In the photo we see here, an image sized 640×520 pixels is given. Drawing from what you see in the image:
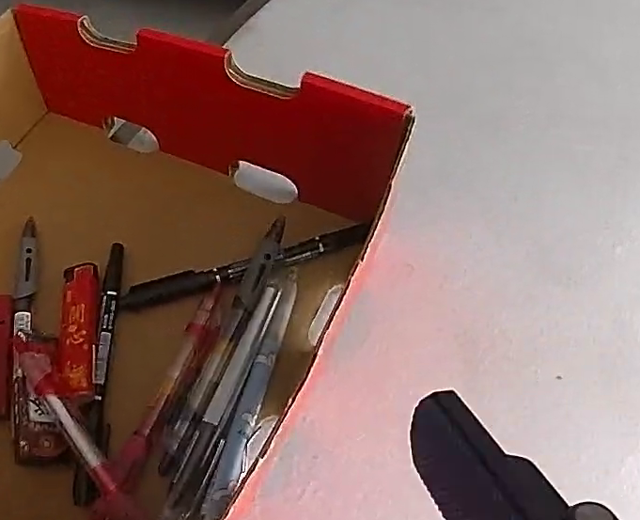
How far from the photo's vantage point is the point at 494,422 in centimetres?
27.2

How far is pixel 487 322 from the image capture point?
300 mm

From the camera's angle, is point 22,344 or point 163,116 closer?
point 22,344

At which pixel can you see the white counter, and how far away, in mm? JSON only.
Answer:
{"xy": [632, 242], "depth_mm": 335}

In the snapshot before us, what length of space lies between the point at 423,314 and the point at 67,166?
0.229 meters

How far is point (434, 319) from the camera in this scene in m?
0.300

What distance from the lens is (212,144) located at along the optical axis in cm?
31.6

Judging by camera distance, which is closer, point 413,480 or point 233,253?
point 413,480

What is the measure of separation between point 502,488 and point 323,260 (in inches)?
9.02

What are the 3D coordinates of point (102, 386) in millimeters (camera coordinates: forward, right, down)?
(255, -100, 61)

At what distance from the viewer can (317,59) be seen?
1.322 feet

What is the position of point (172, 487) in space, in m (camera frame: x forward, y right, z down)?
(0.236, -0.060, 0.101)

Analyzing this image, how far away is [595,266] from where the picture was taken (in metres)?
0.323

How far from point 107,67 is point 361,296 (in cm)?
18.7

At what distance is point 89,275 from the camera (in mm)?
277

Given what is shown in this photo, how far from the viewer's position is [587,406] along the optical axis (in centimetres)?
27.8

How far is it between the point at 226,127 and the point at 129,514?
200mm
